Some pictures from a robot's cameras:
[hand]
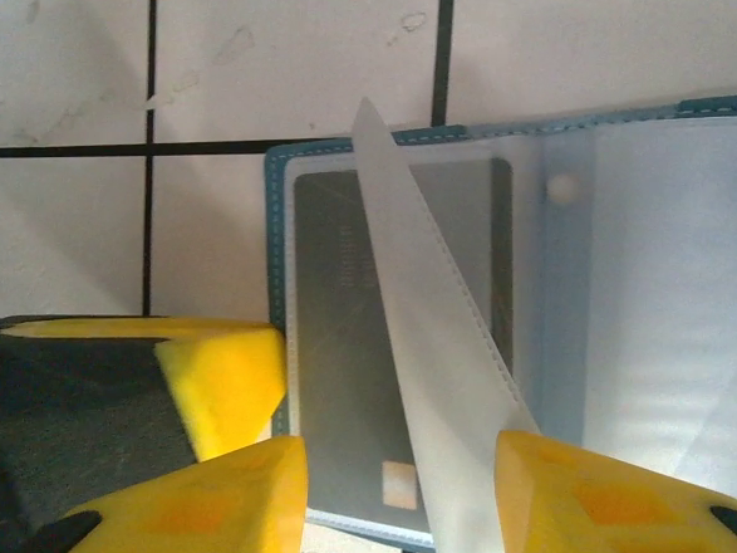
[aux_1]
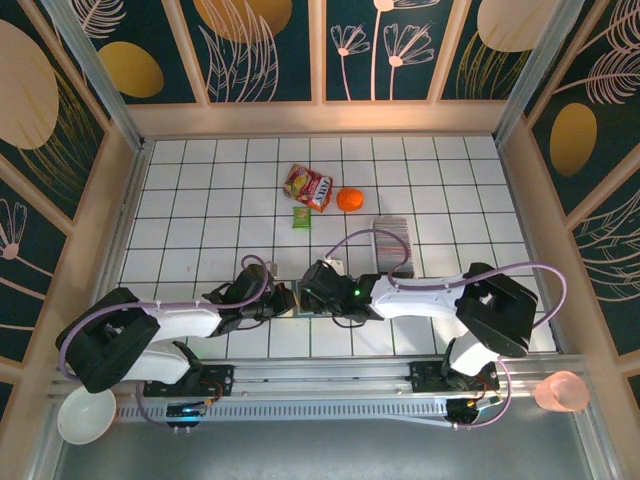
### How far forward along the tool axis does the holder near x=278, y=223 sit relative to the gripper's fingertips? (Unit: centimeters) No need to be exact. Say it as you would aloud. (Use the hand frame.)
six centimetres

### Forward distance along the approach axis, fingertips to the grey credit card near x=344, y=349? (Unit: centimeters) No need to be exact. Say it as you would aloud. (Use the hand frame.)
three centimetres

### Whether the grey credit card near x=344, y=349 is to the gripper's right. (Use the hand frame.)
no

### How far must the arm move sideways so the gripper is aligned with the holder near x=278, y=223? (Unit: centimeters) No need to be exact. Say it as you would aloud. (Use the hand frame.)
left three centimetres

